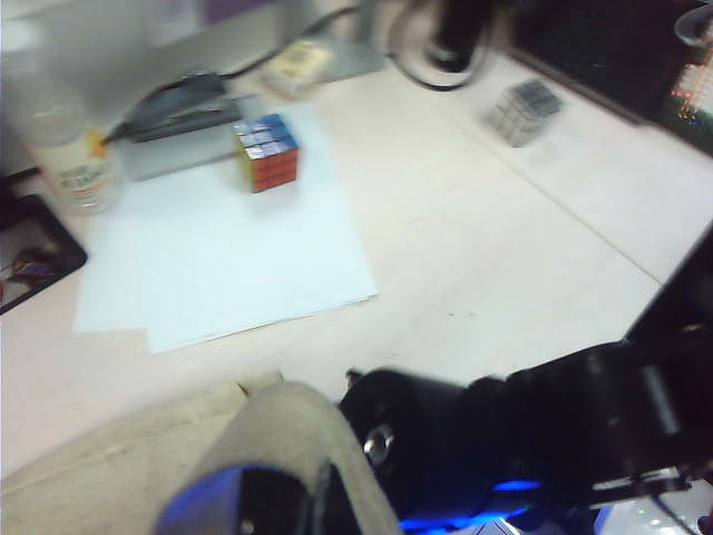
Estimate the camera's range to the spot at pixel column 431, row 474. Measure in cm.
roughly 19.3 cm
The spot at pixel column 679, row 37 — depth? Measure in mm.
roughly 736 mm
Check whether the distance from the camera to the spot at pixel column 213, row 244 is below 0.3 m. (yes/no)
no
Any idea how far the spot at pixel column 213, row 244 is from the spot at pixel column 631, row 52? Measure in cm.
roughly 66.6 cm
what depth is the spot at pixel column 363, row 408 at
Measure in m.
roughly 0.227 m
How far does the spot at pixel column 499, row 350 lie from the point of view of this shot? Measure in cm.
roughly 55.1 cm
